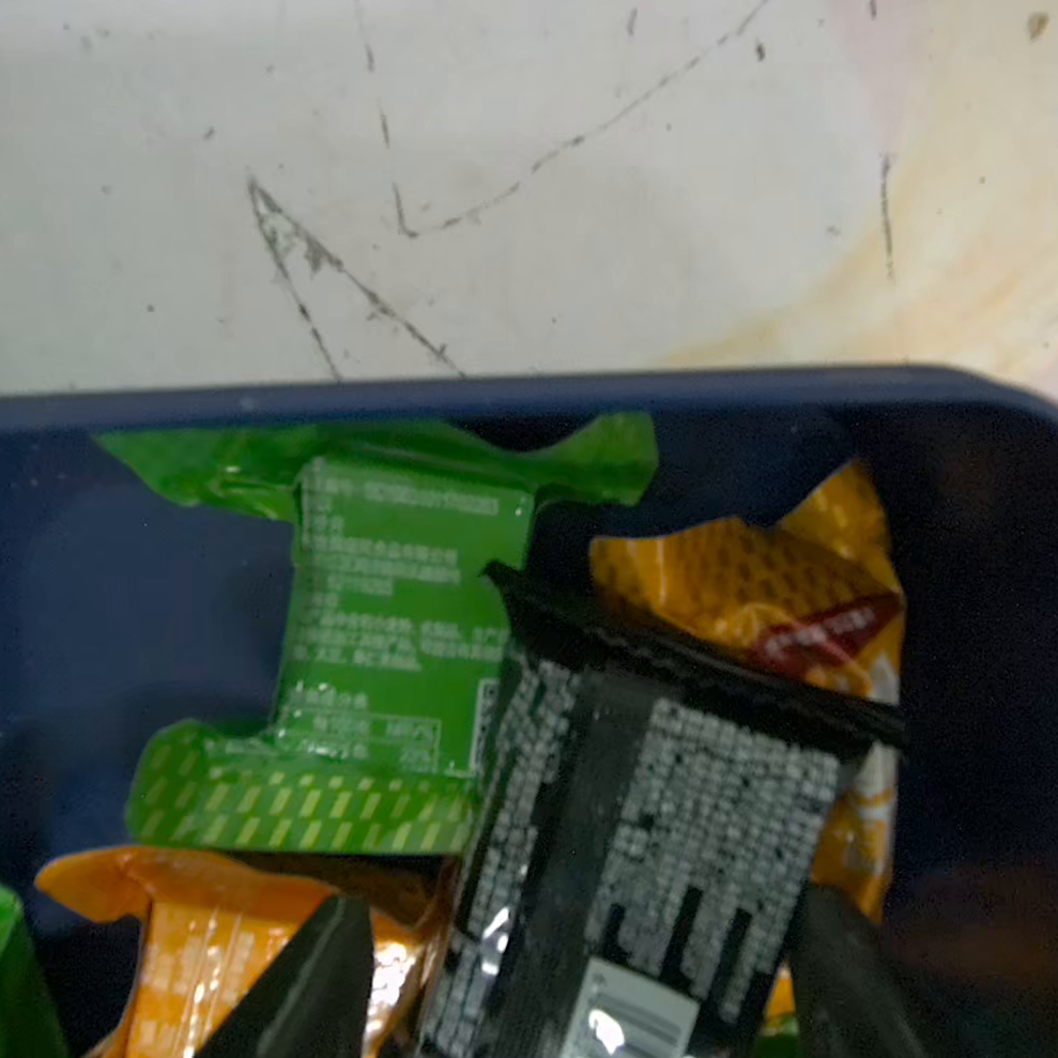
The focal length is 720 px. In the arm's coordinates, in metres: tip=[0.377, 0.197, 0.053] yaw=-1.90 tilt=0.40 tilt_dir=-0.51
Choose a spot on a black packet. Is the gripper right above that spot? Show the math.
Black packet: pixel (652, 836)
Spot straight below the gripper: (578, 934)
Offset right in the picture ≈ 0.009 m
Offset up in the picture ≈ 0.015 m
Picture right, in the arm's axes = (cos(yaw), sin(yaw)) = (cos(-1.90), sin(-1.90)) = (-0.323, -0.946)
Picture up, in the arm's axes = (-sin(yaw), cos(yaw)) = (0.946, -0.323)
Move = offset right × picture right + offset up × picture up = 0.009 × (-0.323, -0.946) + 0.015 × (0.946, -0.323) = (0.011, -0.013) m
Target = tip + move = (0.377, 0.197) + (0.011, -0.013) = (0.388, 0.184) m
Distance to move = √(0.011² + (-0.013)²) = 0.017 m
Lined up (within 0.02 m)? 0.017 < 0.02, so yes
